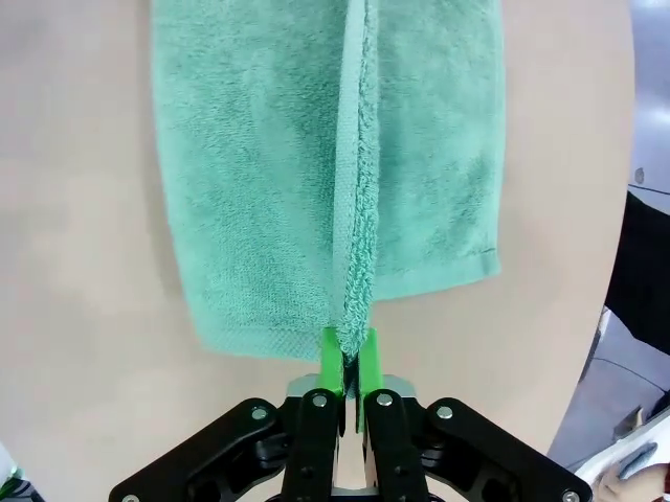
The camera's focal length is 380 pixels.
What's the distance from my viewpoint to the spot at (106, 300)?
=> 21.0 cm.
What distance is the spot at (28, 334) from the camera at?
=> 20.6 cm.
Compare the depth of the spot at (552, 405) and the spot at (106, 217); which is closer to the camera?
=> The spot at (106, 217).
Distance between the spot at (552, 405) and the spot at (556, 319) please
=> 11.6 cm.
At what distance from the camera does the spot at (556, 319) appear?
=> 28.4 cm.
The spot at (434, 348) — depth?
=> 26.6 cm.
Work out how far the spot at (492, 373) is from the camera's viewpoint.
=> 28.9 cm.
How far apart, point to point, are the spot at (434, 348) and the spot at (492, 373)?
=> 6.9 cm.
